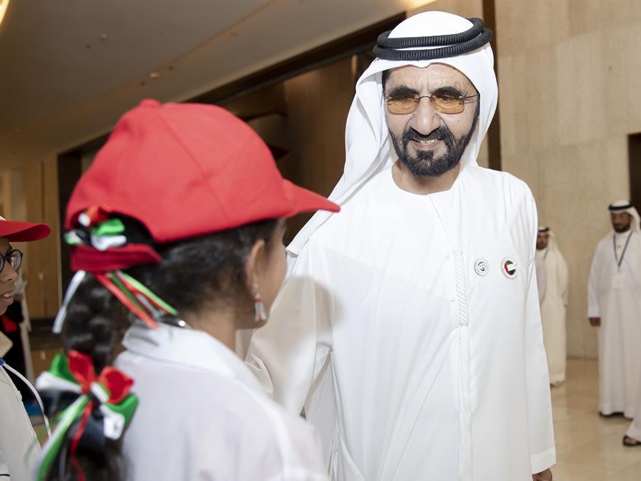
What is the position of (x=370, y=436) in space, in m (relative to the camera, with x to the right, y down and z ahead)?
(0.14, 0.56, 1.86)

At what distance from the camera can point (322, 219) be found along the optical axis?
77.2 inches

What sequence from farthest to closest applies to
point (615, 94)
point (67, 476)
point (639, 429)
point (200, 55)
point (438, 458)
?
point (200, 55) → point (615, 94) → point (639, 429) → point (438, 458) → point (67, 476)

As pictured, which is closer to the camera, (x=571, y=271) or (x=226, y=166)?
(x=226, y=166)

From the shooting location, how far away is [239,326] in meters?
1.12

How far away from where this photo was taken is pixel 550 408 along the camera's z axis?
6.65ft

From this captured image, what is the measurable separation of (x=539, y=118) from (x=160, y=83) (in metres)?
7.75

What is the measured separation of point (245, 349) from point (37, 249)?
74.8 feet

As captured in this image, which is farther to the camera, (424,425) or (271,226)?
(424,425)

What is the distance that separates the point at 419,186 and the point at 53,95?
14.0 metres

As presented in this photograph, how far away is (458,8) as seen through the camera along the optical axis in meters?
7.65

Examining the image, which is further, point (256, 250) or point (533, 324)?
point (533, 324)

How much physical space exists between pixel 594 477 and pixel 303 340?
12.5 ft

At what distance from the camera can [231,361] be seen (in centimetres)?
101

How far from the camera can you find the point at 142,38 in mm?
10786

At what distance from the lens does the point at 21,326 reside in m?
7.36

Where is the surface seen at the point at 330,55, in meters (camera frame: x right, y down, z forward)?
(0.17, -3.25, 11.55)

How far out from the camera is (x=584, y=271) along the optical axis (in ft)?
33.6

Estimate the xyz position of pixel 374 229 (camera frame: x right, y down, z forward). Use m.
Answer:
(0.16, -0.03, 1.98)

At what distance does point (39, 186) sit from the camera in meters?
22.5

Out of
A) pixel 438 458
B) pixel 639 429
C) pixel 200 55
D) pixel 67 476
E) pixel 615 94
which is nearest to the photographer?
pixel 67 476

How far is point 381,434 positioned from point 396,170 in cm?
82

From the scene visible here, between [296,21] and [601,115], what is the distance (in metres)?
4.94
